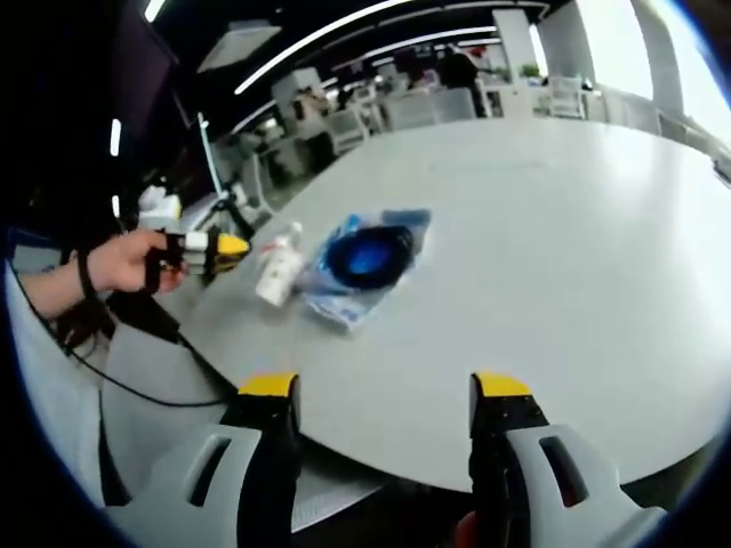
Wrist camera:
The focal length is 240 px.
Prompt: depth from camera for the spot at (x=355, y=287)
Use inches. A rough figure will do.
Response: 12 in

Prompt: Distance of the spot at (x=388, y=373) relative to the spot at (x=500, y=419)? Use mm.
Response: 167 mm

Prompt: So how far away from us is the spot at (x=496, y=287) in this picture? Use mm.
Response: 250 mm

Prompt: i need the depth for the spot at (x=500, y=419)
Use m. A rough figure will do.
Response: 0.06 m

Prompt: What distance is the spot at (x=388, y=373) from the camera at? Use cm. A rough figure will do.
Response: 22 cm

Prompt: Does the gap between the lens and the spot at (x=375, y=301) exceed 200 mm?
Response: yes

